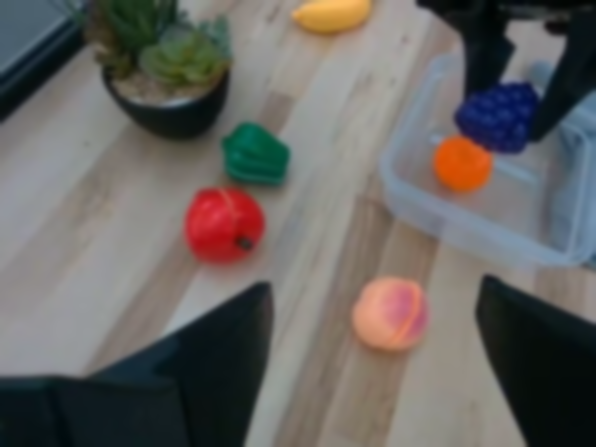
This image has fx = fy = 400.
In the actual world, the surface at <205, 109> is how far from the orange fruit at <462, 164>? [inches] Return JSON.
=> {"answer_in": 8.9}
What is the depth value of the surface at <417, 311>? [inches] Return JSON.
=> {"answer_in": 10.8}
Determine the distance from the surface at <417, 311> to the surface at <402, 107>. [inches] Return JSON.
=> {"answer_in": 9.3}
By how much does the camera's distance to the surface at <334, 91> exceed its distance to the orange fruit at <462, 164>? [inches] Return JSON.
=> {"answer_in": 3.2}
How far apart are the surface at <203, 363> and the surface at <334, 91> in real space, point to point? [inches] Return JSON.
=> {"answer_in": 15.6}
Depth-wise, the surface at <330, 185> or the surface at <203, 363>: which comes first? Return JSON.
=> {"answer": "surface at <203, 363>"}
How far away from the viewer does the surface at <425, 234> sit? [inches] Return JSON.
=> {"answer_in": 13.6}
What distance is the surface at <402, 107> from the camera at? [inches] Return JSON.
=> {"answer_in": 16.5}
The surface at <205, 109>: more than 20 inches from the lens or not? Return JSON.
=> {"answer": false}
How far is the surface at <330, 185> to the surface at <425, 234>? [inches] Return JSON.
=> {"answer_in": 3.7}
